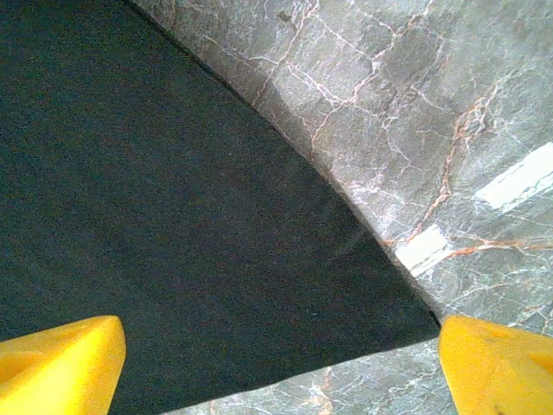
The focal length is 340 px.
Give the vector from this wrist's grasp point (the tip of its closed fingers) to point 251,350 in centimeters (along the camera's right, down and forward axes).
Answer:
(-1.8, 5.5, 11.5)

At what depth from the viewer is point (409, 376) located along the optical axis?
0.179 m

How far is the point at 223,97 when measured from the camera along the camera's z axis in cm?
14.8

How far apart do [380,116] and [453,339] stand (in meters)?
0.084

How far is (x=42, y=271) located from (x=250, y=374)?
6.64 inches

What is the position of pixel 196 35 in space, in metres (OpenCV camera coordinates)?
(-0.035, -0.072, 0.142)

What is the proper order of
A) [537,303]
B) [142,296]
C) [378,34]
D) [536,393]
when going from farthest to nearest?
[142,296], [537,303], [378,34], [536,393]

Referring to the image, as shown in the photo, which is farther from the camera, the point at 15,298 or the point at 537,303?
the point at 15,298

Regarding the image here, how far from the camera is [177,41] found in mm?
145

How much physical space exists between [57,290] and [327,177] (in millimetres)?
225

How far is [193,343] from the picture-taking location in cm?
22.3

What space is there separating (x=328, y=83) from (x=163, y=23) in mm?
77

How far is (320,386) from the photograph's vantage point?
20.3 cm

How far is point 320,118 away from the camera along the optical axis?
140 mm

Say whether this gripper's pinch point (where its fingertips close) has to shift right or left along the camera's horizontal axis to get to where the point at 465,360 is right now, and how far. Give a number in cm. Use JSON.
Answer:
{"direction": "right", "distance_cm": 4.5}

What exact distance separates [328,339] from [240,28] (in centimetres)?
15.9

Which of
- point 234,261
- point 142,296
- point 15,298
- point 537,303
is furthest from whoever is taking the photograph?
point 15,298

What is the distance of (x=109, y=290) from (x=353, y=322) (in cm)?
16.4

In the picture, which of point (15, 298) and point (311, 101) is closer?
point (311, 101)

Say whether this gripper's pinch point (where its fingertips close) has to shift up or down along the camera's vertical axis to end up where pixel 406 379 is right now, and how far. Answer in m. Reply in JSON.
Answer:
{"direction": "down", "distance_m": 0.059}

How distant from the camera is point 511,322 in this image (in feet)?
0.489

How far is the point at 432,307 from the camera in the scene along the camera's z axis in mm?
158

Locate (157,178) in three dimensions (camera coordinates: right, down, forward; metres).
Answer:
(-0.065, -0.014, 0.178)

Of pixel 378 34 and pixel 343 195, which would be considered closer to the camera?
pixel 378 34

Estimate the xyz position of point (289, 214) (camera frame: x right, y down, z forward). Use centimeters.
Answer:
(0.5, 0.5, 16.2)

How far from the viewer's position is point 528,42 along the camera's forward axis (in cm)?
11.0

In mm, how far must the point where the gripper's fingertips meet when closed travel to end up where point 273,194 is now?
78
